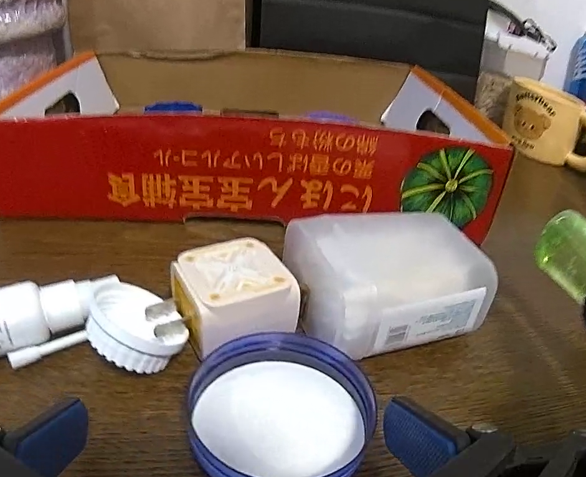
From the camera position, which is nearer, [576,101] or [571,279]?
[571,279]

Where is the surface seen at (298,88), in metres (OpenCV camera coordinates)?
(0.008, -0.152, 0.457)

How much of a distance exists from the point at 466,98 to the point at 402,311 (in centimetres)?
42.1

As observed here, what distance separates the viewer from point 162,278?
0.23 meters

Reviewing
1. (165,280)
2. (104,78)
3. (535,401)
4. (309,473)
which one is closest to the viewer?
(309,473)

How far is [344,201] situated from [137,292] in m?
0.13

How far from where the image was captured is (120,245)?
0.25 m

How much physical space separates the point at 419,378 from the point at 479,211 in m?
0.13

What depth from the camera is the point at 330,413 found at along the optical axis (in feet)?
0.54

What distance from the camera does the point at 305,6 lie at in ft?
1.45

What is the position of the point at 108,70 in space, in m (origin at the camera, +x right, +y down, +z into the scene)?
(-0.185, -0.178, 0.433)

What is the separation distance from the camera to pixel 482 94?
52.8cm

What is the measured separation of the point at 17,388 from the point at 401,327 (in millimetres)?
161

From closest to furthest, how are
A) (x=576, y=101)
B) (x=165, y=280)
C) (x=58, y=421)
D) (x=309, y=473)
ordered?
(x=58, y=421)
(x=309, y=473)
(x=165, y=280)
(x=576, y=101)

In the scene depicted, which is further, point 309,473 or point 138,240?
point 138,240

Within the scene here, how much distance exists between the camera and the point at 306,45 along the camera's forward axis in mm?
463

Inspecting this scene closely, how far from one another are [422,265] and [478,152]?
0.10 m

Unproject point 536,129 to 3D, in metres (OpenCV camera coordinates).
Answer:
(0.277, -0.128, 0.465)

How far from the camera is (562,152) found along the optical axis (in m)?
0.47

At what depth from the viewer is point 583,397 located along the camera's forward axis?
0.19 m

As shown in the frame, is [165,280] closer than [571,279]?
No

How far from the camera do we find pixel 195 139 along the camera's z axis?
24.5 centimetres

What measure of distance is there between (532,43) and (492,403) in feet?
1.59
